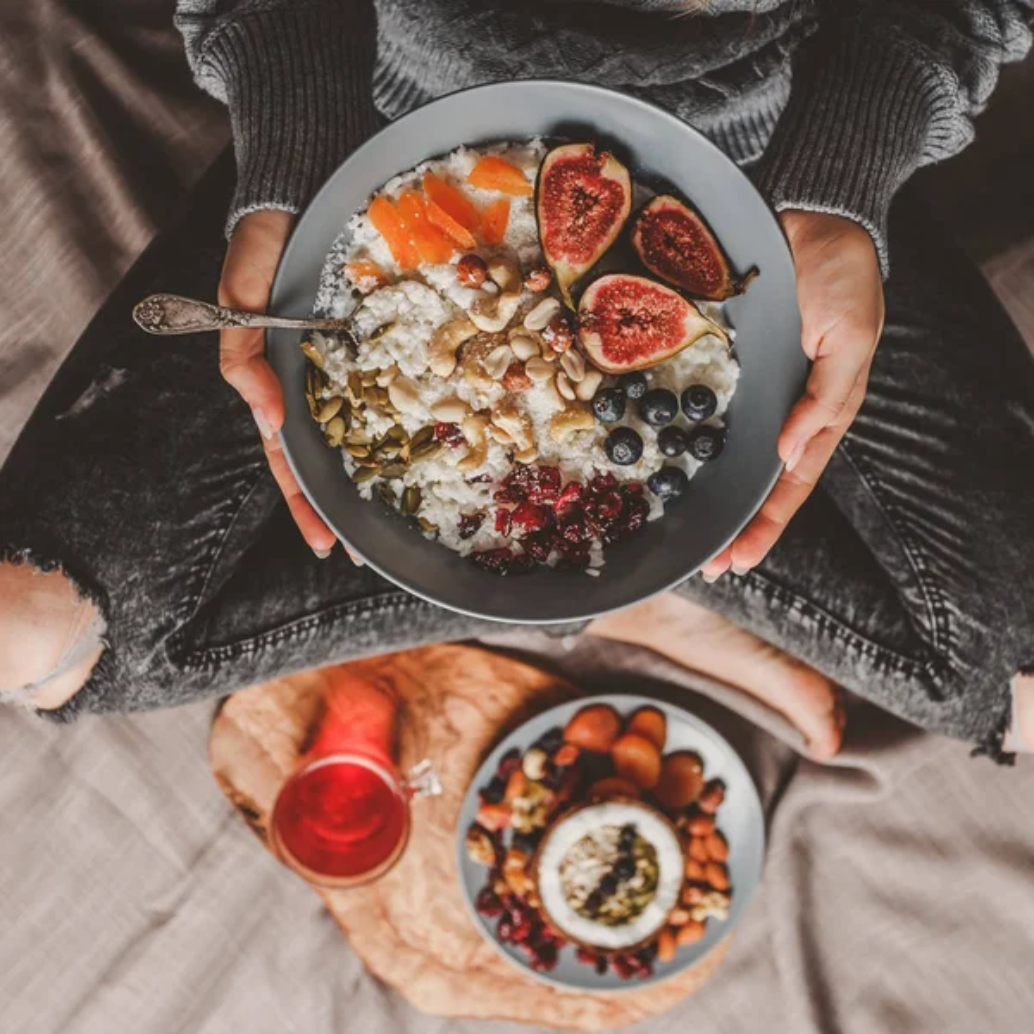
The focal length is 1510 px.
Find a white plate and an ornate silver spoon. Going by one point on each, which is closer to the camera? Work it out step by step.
White plate: at (729, 822), depth ≈ 84.8 cm
Ornate silver spoon: at (216, 317), depth ≈ 65.3 cm
Depths: 65.3 < 84.8
Closer to the camera: ornate silver spoon
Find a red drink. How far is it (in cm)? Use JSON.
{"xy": [347, 791], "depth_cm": 84.1}
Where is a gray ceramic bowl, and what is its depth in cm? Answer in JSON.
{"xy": [748, 314], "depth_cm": 67.5}
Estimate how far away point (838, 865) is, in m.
0.876
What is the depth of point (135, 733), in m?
0.880
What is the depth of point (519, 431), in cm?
66.8
